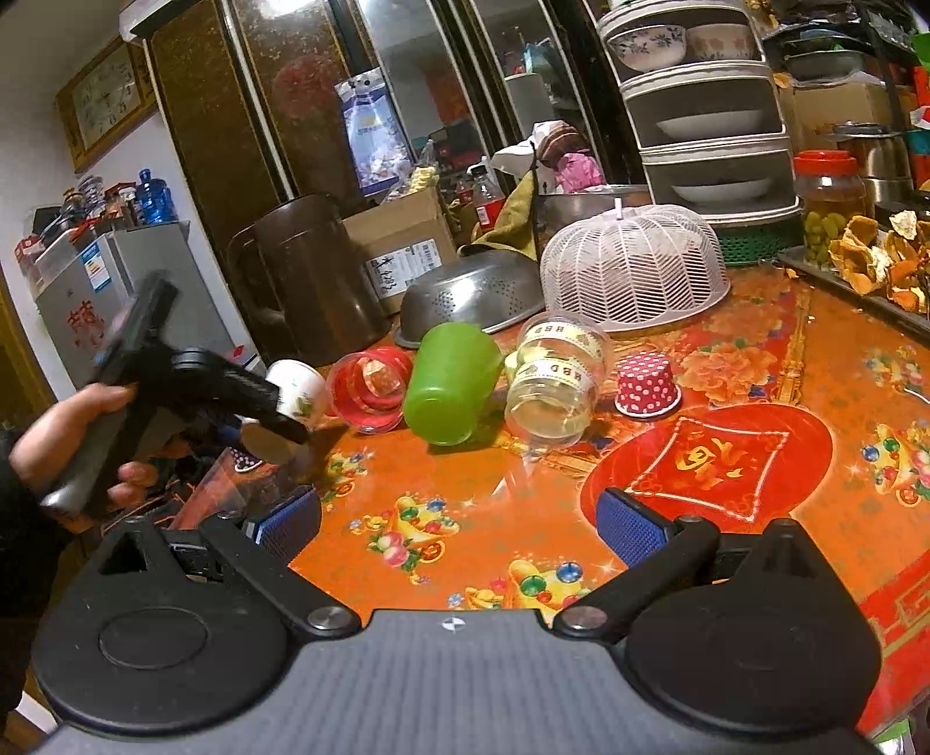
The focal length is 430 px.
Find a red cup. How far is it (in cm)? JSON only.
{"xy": [368, 386], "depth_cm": 40.7}
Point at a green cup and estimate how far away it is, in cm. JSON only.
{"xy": [451, 386], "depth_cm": 31.2}
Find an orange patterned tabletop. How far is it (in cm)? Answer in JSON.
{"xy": [756, 360], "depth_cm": 29.2}
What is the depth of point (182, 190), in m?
1.526
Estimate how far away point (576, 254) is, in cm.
41.6
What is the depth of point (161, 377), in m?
0.230
